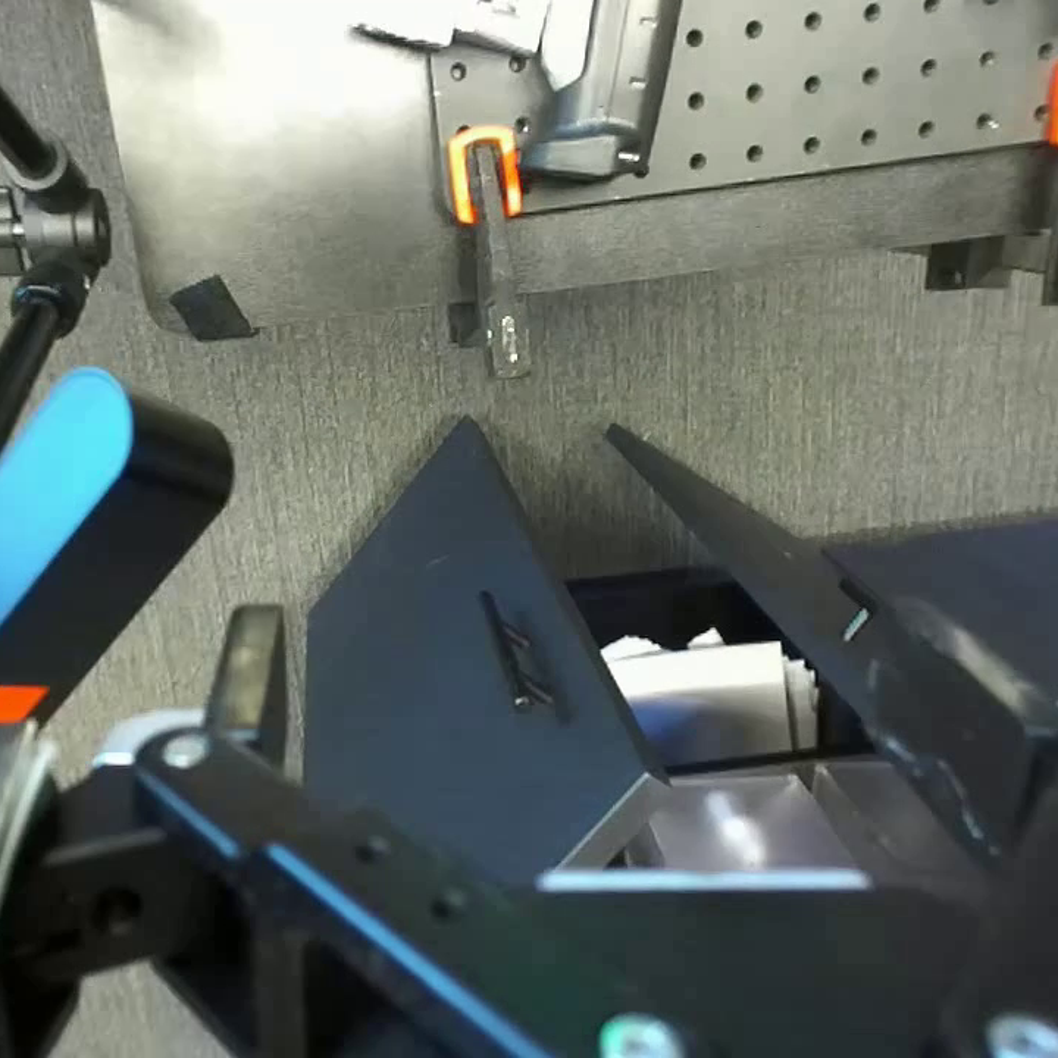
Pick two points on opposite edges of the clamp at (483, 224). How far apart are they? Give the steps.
True size ~ 10.9 cm
Endpoints: (478, 127), (492, 375)
Size in pixels = sqrt((492 - 478)**2 + (375 - 127)**2) = 248 px
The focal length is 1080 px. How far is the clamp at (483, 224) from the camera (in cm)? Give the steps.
Depth = focal length * true size / size in pixels = 1080 * 10.9 / 248 = 47.5 cm
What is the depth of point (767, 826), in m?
0.935
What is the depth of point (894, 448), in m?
1.368
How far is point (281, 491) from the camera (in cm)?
135.6
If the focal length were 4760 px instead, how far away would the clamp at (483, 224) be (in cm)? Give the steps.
Depth = focal length * true size / size in pixels = 4760 * 10.9 / 248 = 209.2 cm
